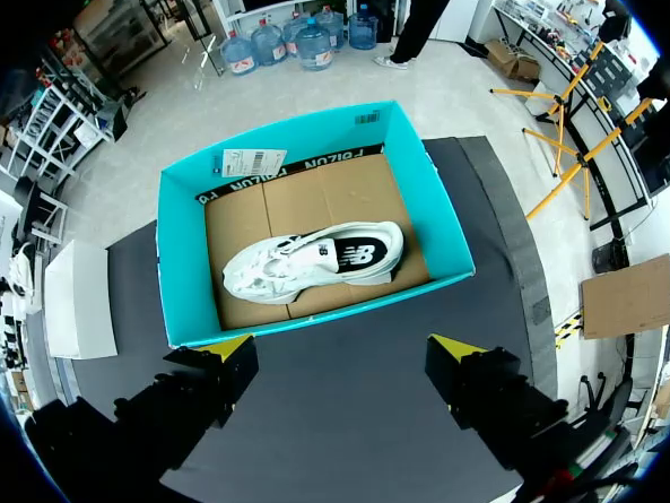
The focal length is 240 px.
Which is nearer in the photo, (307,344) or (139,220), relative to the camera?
(307,344)

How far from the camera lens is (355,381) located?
0.366 meters

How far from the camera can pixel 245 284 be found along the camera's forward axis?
0.316 metres

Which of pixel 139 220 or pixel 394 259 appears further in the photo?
pixel 139 220

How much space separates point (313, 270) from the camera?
31.4 cm

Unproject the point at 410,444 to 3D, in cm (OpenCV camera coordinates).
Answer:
(14.1, 37.1, 32.6)

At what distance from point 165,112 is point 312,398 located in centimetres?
271.5

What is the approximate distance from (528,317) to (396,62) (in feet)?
6.789

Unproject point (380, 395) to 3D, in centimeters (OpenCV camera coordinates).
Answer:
(7.7, 25.2, 35.7)

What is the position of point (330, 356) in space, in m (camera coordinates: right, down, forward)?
(-0.009, 0.180, 0.378)

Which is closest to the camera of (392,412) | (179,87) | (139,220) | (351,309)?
(351,309)

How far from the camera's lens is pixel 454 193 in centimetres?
43.1

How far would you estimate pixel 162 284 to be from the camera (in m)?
0.264

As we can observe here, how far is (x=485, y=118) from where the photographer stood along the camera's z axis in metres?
1.381

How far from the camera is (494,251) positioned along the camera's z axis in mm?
399

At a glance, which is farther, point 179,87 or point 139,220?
point 179,87

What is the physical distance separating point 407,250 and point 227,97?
6.726ft

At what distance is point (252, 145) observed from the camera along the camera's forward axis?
336mm

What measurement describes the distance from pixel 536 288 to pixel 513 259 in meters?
0.094

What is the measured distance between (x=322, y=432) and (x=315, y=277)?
299mm

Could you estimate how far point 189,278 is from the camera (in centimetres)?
33.6

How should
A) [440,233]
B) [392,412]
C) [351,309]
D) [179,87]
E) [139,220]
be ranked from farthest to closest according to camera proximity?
1. [179,87]
2. [139,220]
3. [392,412]
4. [440,233]
5. [351,309]

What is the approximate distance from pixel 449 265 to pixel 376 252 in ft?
0.365
